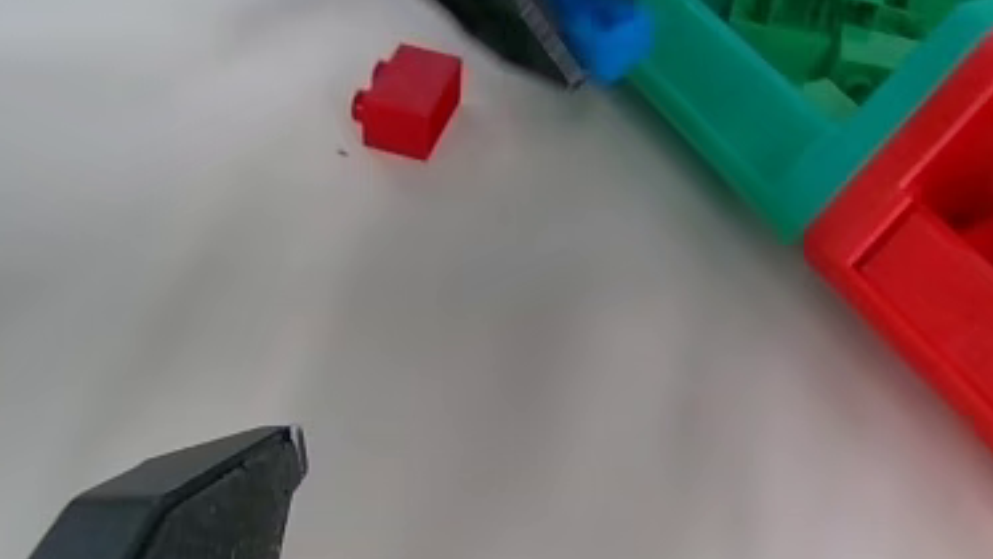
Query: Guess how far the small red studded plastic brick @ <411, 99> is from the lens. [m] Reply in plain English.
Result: In camera coordinates, the small red studded plastic brick @ <411, 99> has a depth of 0.282 m.
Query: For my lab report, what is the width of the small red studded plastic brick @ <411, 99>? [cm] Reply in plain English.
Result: The span of the small red studded plastic brick @ <411, 99> from edge to edge is 2.4 cm.
